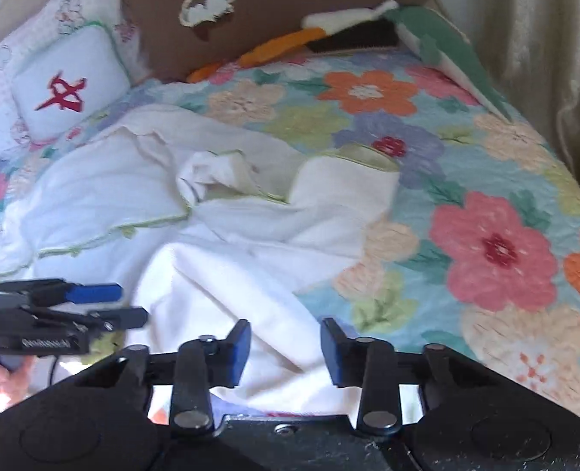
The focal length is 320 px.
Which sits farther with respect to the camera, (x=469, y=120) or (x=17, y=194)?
(x=17, y=194)

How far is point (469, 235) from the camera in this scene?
1.030 ft

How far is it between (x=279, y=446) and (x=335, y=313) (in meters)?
0.24

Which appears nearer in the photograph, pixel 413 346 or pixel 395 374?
pixel 395 374

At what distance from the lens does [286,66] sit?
585mm

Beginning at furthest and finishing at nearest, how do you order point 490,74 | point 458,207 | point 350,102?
point 490,74 → point 350,102 → point 458,207

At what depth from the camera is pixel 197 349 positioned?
9.0 cm

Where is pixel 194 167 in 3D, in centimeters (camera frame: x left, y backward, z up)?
(11.5, -37.1, 8.3)

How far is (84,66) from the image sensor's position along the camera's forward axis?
57.0 centimetres

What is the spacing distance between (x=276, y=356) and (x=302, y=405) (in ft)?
0.16

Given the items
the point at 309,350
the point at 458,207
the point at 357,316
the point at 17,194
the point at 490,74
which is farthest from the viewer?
the point at 490,74

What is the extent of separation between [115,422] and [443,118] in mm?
524

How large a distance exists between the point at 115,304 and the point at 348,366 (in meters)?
0.29

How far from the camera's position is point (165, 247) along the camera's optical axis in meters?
0.28

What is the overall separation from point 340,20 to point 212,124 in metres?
0.36

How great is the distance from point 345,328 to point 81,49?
80.4cm

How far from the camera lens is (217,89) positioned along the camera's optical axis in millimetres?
591

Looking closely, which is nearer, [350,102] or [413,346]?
[413,346]

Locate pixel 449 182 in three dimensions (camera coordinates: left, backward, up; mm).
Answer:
(-199, -363, 68)

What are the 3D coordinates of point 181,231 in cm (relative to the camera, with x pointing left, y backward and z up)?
(12.9, -36.9, 0.5)

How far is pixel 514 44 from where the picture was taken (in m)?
0.57

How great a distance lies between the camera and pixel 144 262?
13.79 inches

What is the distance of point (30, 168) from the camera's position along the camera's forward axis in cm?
58.3
